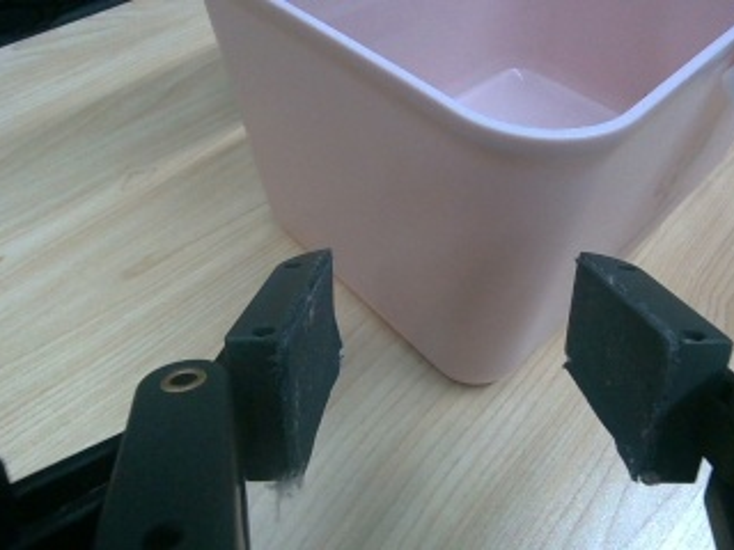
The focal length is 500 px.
Operator: depth of the point at [65, 237] relative to the point at [26, 443], how much more
Robot: 6.4 cm
Operator: Need depth of the pink box near [473, 173] from the camera.
Robot: 11.4 cm
Operator: which one closer to camera, the point at [700, 358] or the point at [19, 431]?
Robot: the point at [700, 358]
Operator: Between the point at [686, 239] and the point at [627, 496], which is nearer the lens?
Robot: the point at [627, 496]
Operator: In this picture, how far from the camera is the point at [723, 289]?
Robot: 22.0 cm
Operator: dist the point at [686, 239] to the pink box near [473, 173]?
Robot: 18.7 cm
Operator: I'd like to know the distance between the point at [723, 289] and the point at [19, 431].
Robot: 30.5 cm
